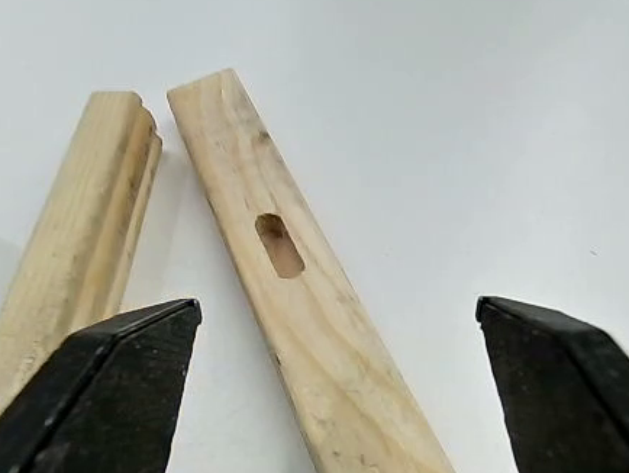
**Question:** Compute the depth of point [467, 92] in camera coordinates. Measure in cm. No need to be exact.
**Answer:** approx. 25cm

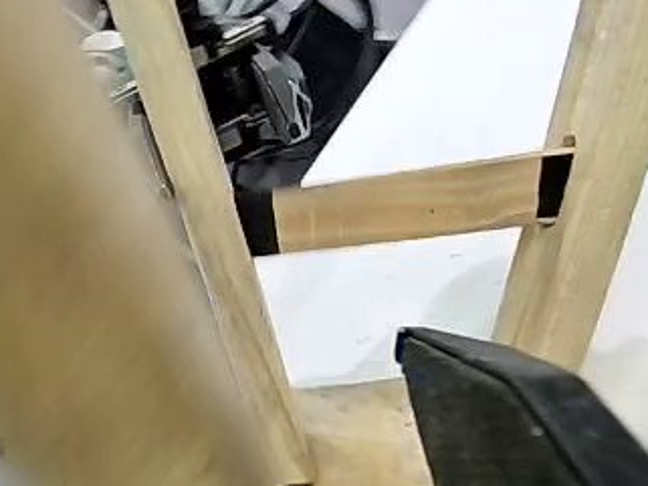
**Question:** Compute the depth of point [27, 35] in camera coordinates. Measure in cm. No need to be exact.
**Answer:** approx. 6cm

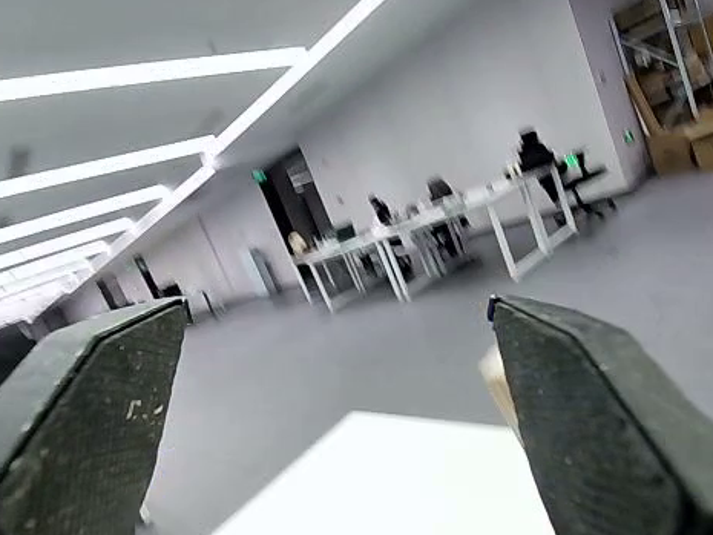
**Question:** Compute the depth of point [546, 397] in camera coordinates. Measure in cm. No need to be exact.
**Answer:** approx. 8cm

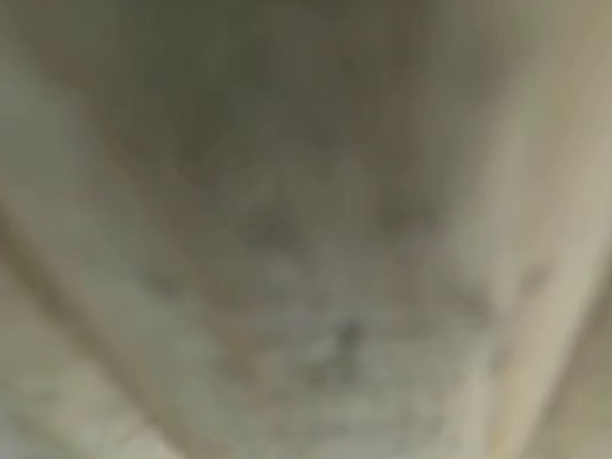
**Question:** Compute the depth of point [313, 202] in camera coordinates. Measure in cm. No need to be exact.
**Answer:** approx. 4cm

